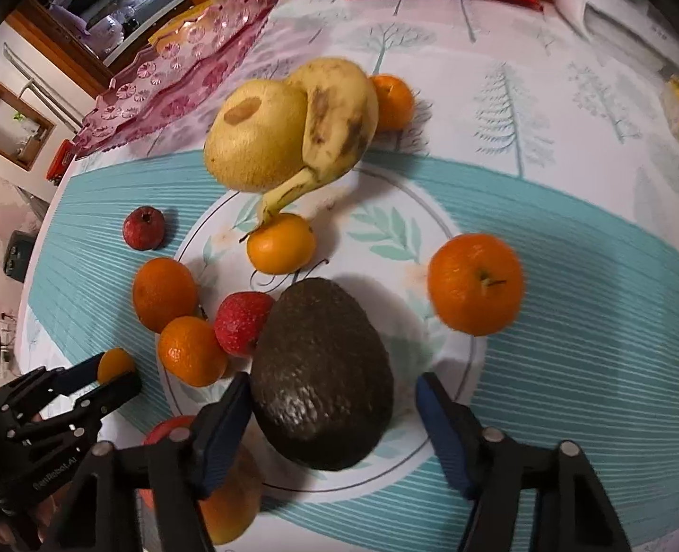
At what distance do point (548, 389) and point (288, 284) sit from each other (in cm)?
15.1

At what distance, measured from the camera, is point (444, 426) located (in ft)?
0.26

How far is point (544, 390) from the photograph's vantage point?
0.363ft

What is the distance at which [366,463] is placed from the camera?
0.12m

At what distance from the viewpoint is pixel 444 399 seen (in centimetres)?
8.8

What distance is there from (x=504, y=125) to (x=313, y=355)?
193mm

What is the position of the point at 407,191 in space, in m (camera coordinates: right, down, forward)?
(0.039, -0.049, 0.158)

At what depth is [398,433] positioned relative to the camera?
122mm

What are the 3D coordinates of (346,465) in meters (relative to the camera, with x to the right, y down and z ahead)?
(0.003, 0.069, 0.090)

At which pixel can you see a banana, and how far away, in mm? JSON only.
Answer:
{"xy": [334, 121], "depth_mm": 112}

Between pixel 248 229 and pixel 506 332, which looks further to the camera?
pixel 248 229

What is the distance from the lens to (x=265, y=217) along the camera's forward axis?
0.416 ft

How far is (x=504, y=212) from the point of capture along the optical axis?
0.14 meters

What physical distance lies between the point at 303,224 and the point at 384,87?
97mm

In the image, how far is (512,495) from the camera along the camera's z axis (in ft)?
0.14

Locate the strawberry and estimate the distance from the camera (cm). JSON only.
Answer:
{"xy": [242, 322], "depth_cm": 12.4}

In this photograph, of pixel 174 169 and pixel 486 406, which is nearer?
pixel 486 406

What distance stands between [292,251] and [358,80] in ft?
0.29

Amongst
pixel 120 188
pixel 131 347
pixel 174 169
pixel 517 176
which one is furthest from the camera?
pixel 120 188

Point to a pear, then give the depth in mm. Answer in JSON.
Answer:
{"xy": [253, 132], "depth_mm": 126}

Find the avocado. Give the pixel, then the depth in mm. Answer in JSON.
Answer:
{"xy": [322, 372], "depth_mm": 93}
